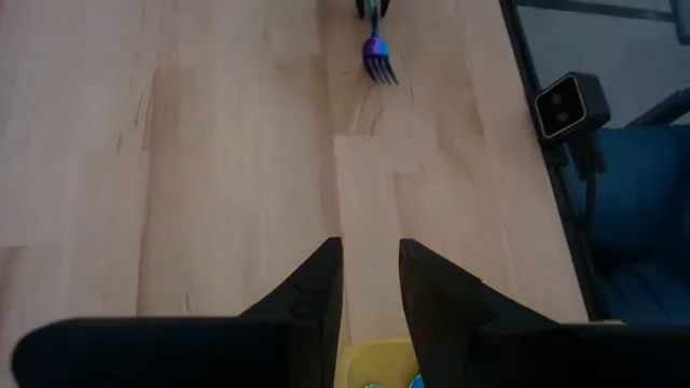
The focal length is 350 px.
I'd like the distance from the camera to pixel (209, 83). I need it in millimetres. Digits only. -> 282
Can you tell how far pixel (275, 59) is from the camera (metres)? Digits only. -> 0.301
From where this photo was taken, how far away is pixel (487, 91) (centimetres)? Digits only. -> 33.6
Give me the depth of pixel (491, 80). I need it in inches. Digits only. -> 13.4
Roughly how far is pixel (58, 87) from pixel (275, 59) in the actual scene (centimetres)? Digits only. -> 16.4
